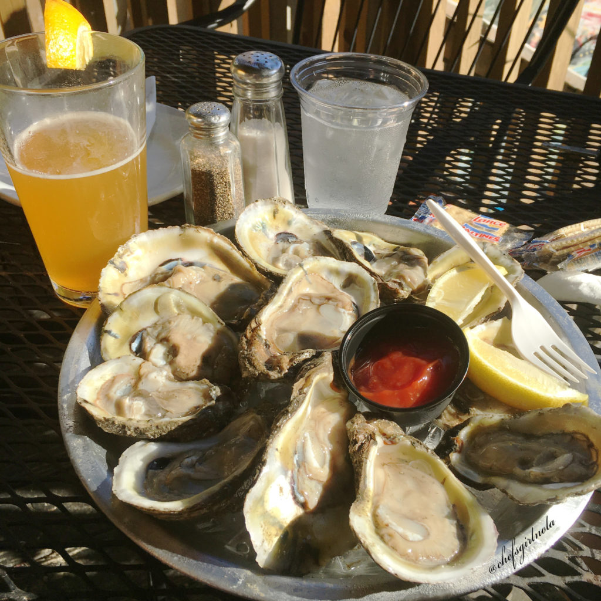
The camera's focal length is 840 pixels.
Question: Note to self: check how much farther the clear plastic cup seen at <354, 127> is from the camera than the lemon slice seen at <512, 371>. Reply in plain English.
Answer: Just about 10.1 cm.

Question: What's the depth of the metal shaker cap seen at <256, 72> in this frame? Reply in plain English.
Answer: It's roughly 54.5 cm from the lens.

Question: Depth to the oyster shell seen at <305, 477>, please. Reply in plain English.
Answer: The camera is 43.9 cm from the oyster shell seen at <305, 477>.

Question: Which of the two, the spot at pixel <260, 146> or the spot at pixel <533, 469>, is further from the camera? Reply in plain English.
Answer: The spot at pixel <260, 146> is further.

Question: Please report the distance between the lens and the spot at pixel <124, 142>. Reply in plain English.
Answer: Around 52.8 cm.

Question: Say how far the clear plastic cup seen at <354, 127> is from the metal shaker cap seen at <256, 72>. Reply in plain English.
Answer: 7.9 cm

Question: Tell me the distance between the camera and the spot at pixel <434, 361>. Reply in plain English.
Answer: About 47.4 cm from the camera.

